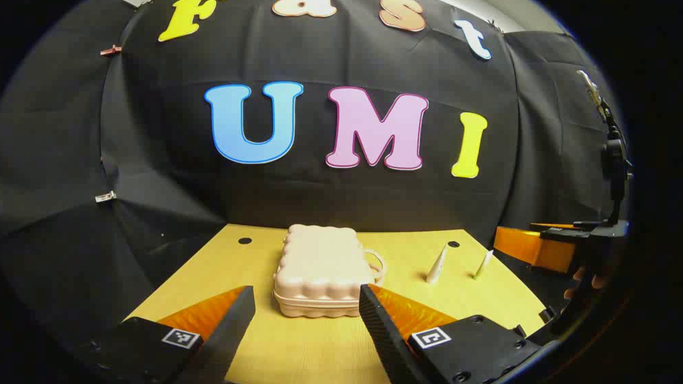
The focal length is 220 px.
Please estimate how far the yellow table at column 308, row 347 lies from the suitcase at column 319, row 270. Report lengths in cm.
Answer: 21.6 cm
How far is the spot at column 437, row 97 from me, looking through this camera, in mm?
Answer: 701 mm
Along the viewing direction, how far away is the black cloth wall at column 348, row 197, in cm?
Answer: 81.8 cm
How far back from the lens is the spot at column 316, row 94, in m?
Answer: 0.643 m
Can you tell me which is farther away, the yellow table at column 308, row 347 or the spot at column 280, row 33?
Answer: the spot at column 280, row 33
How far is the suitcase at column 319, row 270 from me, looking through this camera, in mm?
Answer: 468 mm
